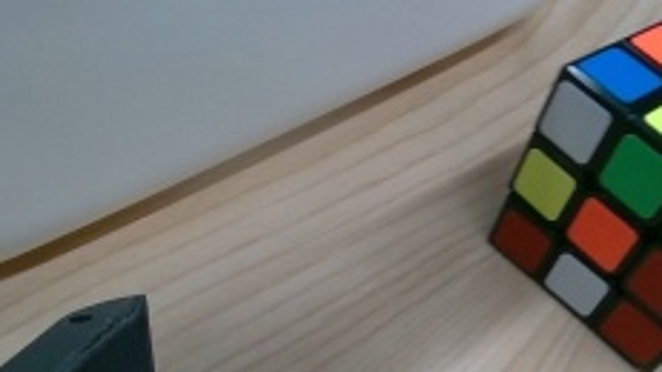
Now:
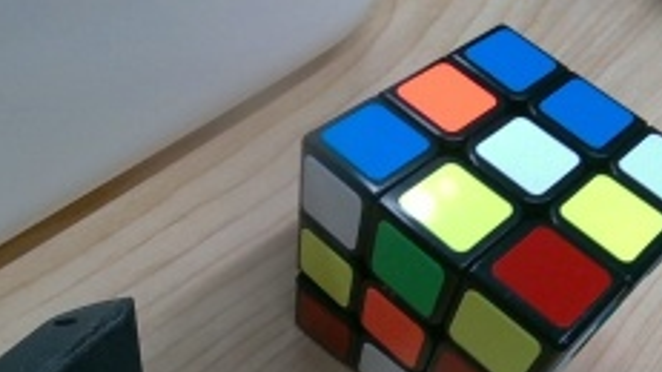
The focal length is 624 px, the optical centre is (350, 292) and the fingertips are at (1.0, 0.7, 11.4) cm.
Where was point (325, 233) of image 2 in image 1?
[556, 151]
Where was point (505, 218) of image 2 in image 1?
out of view
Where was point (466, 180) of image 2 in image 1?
out of view
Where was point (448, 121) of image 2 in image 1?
out of view
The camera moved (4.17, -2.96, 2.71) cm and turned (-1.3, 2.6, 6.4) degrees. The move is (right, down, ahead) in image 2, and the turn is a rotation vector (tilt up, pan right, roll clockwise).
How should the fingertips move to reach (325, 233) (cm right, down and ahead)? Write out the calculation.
Match in image 1: (556, 151)
Lens distortion: small
Corrected for the turn = (556, 151) rotated by (1.3, -2.6, -6.4) degrees = (509, 118)
Shift in x = 509 − 325 = 184 px
Pixels from centre = 509 − 350 = 159 px
Depth = (focal length × move right − pixels from centre × move ahead) / shift = (624 × 4.17 − 159 × 2.71) / 184 = (2602.08 − 430.89) / 184 = 2171.19 / 184 = 11.8 cm
Right of the camera = (x − centre x) × depth / focal length = (325 − 350) × 11.8 / 624 = -0.5 cm
Down from the camera = (y − centre y) × depth / focal length = (233 − 292) × 11.8 / 624 = -1.1 cm
From the fingertips = (right, down, depth) − fingertips = (-0.5, -1.1, 11.8) − (1.0, 0.7, 11.4) = (-1.5, -1.8, 0.4) cm
Between the fingers? maybe
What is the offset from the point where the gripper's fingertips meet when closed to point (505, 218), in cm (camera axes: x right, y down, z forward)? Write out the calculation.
Match in image 1: out of view, so can't triangulate
Depth ≈ 9.9 cm
Right of the camera = (x − centre x) × depth / focal length = (505 − 350) × 9.9 / 624 = 2.5 cm
Down from the camera = (y − centre y) × depth / focal length = (218 − 292) × 9.9 / 624 = -1.2 cm
From the fingertips = (right, down, depth) − fingertips = (2.5, -1.2, 9.9) − (1.0, 0.7, 11.4) = (1.5, -1.9, -1.5) cm
Between the fingers? no
